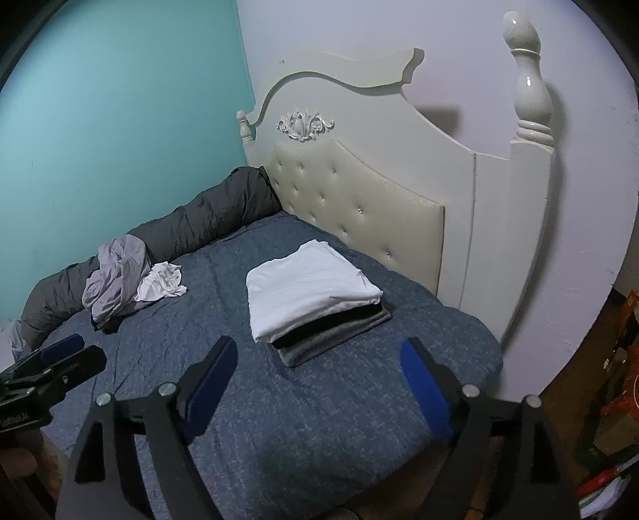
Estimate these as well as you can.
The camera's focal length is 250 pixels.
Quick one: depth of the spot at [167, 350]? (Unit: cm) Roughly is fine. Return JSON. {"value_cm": 58}
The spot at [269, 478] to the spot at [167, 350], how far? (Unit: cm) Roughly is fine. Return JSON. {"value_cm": 47}
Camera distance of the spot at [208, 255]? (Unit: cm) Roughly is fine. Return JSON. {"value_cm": 100}
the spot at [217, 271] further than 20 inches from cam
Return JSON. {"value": true}
